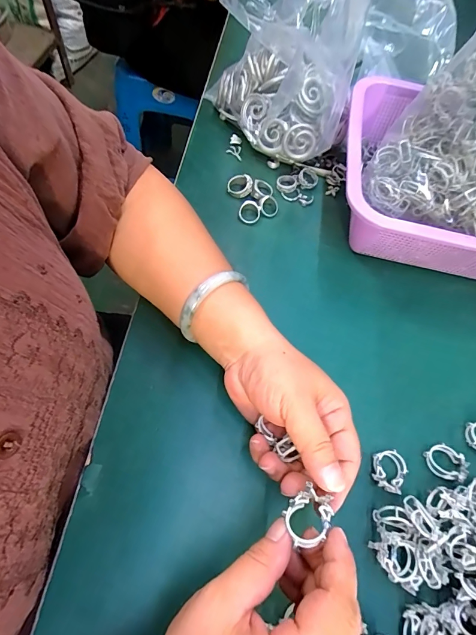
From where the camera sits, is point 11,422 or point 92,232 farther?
point 92,232

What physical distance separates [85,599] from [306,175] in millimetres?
436

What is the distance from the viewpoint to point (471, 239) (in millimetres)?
305

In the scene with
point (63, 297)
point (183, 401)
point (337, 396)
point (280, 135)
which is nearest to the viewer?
point (63, 297)

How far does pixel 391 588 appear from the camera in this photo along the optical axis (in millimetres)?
253

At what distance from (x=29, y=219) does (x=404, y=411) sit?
32.7 cm

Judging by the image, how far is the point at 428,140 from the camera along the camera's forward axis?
1.091 ft

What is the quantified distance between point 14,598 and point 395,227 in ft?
1.153

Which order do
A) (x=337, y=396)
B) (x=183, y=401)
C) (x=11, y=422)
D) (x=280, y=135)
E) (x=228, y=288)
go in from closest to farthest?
(x=11, y=422), (x=337, y=396), (x=228, y=288), (x=183, y=401), (x=280, y=135)

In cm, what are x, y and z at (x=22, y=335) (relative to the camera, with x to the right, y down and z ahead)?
(-11.3, 1.0, 18.5)

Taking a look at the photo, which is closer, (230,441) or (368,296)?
(230,441)

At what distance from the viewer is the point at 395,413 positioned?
31.6 cm

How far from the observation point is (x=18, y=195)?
0.197 meters

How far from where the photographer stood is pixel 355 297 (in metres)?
0.358

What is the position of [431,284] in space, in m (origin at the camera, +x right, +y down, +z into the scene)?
(0.207, -0.036, 0.377)

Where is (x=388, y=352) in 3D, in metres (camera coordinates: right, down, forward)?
(0.147, 0.034, 0.344)

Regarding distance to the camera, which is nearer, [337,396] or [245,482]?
[337,396]

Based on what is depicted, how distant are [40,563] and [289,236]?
0.332m

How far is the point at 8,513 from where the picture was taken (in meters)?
0.173

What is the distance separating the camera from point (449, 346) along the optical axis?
0.352 metres

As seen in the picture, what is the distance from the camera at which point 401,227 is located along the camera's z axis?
30.1 cm

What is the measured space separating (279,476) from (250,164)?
34.6cm

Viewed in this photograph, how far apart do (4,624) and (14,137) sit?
25.0 cm
